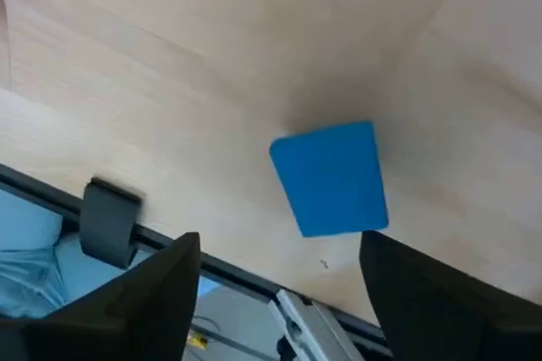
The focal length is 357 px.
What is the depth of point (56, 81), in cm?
13.4
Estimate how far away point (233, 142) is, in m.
0.134
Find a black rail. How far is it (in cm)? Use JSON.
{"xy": [1, 174], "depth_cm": 17.7}
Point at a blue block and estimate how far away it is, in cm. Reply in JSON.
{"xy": [331, 176], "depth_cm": 10.7}
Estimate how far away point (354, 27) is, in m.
0.099
